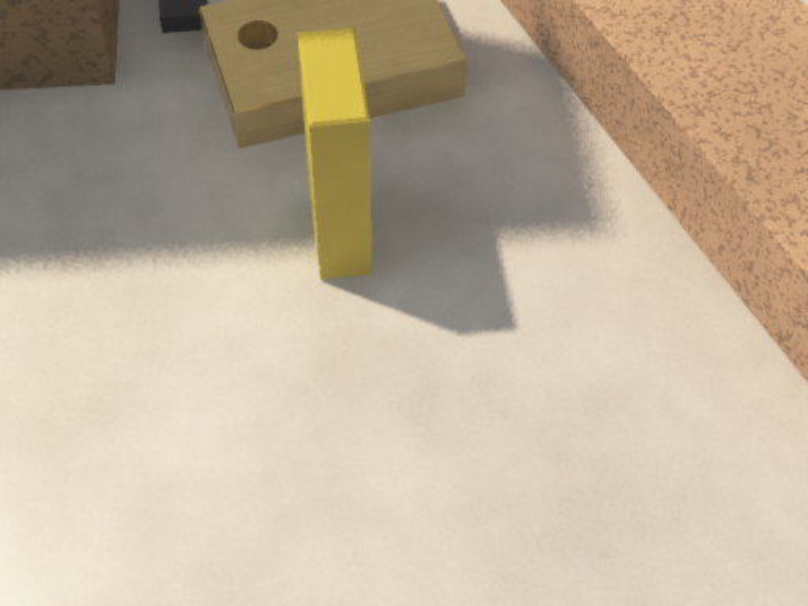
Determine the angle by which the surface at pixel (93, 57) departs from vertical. 0°
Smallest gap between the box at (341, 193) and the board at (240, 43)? 2 cm
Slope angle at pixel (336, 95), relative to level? 0°
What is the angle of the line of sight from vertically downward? 34°
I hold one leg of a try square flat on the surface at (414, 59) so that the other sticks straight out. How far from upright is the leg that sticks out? 0°
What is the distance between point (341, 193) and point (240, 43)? 9 cm
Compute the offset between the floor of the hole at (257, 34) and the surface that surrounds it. 1 cm
